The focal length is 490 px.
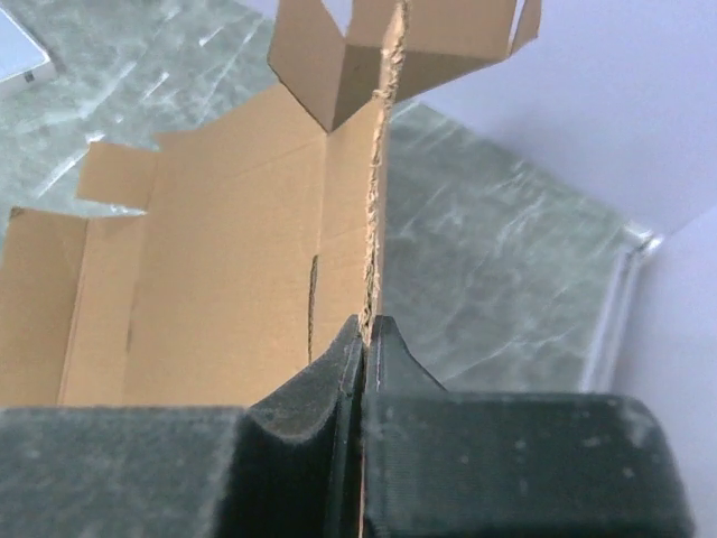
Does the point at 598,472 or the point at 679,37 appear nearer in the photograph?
the point at 598,472

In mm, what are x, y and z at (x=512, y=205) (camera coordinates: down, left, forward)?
(-81, -198, 610)

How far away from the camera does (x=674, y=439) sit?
0.424 meters

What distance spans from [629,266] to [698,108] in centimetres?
21.1

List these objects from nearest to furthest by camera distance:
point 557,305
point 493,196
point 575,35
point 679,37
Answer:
point 679,37
point 575,35
point 557,305
point 493,196

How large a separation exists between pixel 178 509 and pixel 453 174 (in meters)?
0.614

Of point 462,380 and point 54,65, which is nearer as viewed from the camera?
point 462,380

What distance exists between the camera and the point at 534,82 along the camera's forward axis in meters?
0.557

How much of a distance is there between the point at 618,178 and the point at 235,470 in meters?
0.674

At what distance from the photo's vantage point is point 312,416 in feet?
0.243

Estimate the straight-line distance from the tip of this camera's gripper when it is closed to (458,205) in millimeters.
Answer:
472

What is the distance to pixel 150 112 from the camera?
0.578m

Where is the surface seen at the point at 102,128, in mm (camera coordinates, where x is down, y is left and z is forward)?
(-157, 285, 559)

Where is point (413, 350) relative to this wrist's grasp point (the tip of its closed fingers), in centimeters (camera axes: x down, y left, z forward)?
(6.7, -5.4, 36.1)

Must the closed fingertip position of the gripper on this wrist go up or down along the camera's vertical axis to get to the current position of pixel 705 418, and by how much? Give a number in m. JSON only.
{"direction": "down", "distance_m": 0.113}

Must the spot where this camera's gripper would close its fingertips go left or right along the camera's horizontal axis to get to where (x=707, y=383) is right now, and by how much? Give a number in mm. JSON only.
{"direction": "right", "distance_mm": 316}

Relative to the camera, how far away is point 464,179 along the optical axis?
61.4 cm

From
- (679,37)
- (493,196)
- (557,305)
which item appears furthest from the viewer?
(493,196)

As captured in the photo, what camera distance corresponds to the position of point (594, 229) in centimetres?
61.7

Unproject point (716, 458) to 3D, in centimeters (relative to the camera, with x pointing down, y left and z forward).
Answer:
(15.3, -28.9, 37.0)

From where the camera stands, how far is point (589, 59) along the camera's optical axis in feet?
1.654

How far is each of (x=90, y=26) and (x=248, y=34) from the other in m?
0.188

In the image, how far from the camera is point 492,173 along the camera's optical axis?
626 mm

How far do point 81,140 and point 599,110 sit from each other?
1.916 feet

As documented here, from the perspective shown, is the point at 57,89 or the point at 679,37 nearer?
the point at 679,37

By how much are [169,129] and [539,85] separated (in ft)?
1.425

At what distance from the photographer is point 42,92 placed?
0.565 m
